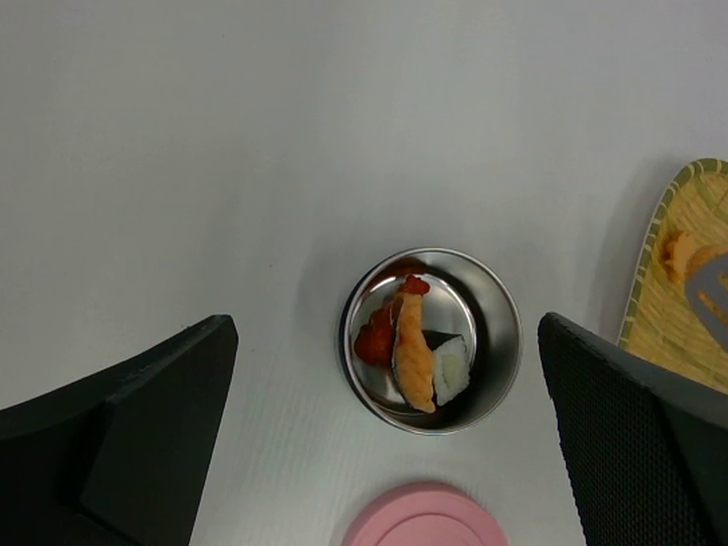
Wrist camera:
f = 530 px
Which has the larger depth value, the surface at <641, 340> or the surface at <625, 102>? Format: JSON
Answer: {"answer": "surface at <625, 102>"}
Would the surface at <384, 238> be more than 200 millimetres from the camera in this shot? Format: JSON
Answer: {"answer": true}
i need the depth for the surface at <495, 231>
[mm] Format: JSON
Answer: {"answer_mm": 416}
is the surface at <278, 484> further away than 900 millimetres from cam
Format: JSON
Answer: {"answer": false}
What distance is the surface at <6, 54> from the camera at? [mm] Format: JSON
Answer: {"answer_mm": 375}
Find the distance between the surface at <341, 150> and the camera. [mm] Format: JSON
Answer: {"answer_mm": 404}
